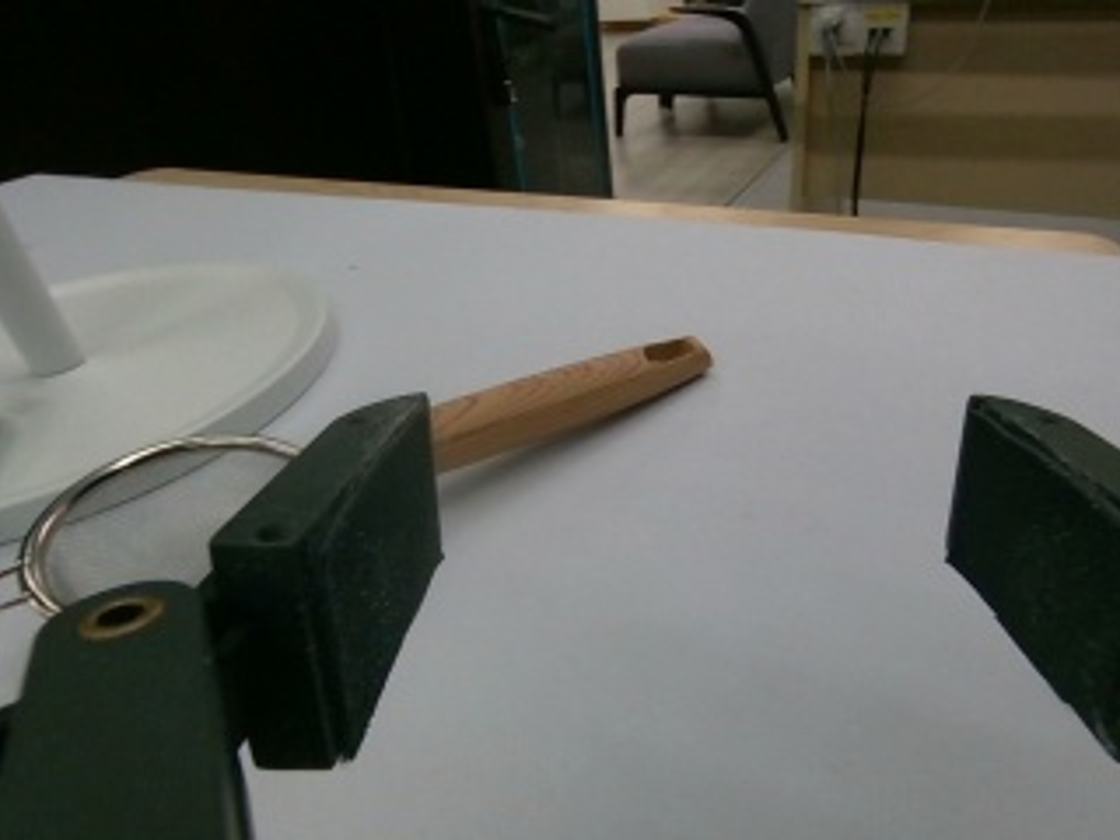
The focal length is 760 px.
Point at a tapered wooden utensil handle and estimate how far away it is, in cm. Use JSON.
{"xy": [537, 407], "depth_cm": 23.7}
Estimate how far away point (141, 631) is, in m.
0.062
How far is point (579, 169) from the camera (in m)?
1.985
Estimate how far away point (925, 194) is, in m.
1.443
